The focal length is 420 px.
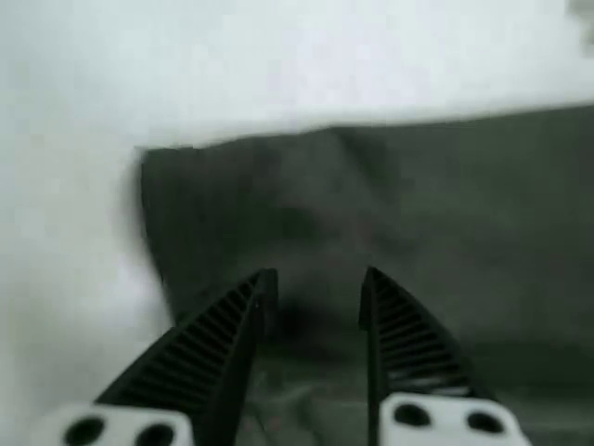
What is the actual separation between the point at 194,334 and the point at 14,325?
0.352 feet

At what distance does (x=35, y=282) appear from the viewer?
0.16 metres

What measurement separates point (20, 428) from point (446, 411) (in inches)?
7.26

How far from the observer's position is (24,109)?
0.471 ft

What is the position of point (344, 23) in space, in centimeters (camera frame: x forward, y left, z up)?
(14.0, -1.9, 6.4)

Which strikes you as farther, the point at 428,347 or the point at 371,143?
the point at 371,143

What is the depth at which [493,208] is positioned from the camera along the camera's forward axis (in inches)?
5.82

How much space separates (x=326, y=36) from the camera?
142 mm

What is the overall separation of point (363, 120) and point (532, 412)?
128mm

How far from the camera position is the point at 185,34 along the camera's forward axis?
142 millimetres

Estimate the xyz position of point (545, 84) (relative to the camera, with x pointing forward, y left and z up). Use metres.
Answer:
(0.141, -0.086, 0.044)

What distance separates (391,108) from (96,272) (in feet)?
0.42

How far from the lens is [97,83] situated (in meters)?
0.14

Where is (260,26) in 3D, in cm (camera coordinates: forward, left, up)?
(14.1, 0.9, 6.3)

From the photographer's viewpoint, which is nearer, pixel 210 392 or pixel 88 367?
pixel 210 392

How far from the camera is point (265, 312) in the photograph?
12.5cm

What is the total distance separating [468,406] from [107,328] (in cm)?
14.4

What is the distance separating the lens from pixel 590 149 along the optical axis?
0.14m

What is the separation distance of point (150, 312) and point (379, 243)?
95 mm

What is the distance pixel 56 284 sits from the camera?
6.46 inches

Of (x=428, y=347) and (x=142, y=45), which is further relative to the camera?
(x=142, y=45)
